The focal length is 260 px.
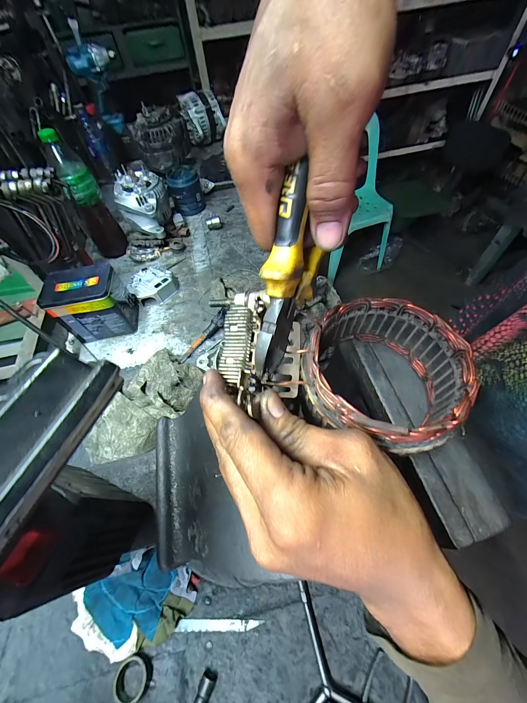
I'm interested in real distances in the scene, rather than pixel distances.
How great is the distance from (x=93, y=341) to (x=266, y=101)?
2.007 ft

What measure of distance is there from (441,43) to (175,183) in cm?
210.9

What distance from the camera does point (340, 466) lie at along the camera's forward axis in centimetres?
13.1

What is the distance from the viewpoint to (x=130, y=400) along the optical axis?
1.448 feet

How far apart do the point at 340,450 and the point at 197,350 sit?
46.1 centimetres

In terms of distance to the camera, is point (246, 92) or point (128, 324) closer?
point (246, 92)

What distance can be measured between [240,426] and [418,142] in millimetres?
2762

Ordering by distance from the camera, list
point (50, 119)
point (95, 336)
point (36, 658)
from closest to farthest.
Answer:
point (36, 658)
point (95, 336)
point (50, 119)

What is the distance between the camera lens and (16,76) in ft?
1.765

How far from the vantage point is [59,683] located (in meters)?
0.338

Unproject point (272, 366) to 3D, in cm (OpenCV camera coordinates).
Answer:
(0.6, 1.0, 17.1)

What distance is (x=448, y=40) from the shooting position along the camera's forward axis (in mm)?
1583

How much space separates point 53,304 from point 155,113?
2.364 ft

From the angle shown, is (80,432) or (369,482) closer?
(80,432)

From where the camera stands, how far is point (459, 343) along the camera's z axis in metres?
0.186

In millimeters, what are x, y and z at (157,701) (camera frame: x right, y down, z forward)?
(-130, 429, 323)

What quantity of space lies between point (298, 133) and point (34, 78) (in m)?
0.965

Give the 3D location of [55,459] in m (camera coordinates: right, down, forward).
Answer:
(-0.075, 0.039, 0.095)

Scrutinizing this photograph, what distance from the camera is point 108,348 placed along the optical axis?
1.886ft

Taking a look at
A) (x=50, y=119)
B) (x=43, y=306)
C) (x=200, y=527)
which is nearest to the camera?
(x=200, y=527)

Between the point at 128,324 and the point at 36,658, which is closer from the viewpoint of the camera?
the point at 36,658

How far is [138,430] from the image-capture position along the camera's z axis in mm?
426

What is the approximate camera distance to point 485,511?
18.2 centimetres
